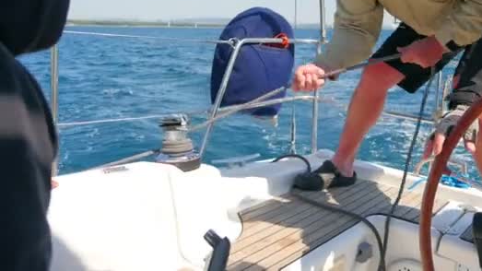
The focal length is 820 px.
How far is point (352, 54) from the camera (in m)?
3.133
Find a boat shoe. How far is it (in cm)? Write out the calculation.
Pixel: (323, 178)
Opposite edges: (294, 181), (355, 175)
Apparent size = sqrt((355 - 294)^2 + (181 - 175)^2) = 61 px
Physical size: about 24.1 cm
Distance = focal length * physical size / apparent size = 820 * 24.1 / 61 = 324.0 cm
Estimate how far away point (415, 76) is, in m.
3.192
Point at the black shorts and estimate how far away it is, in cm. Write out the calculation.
Pixel: (410, 68)
Opposite edges: (381, 46), (455, 75)
Apparent size = sqrt((455 - 381)^2 + (75 - 46)^2) = 79 px
Physical size: about 31.1 cm
Distance = focal length * physical size / apparent size = 820 * 31.1 / 79 = 322.8 cm
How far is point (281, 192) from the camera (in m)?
3.221
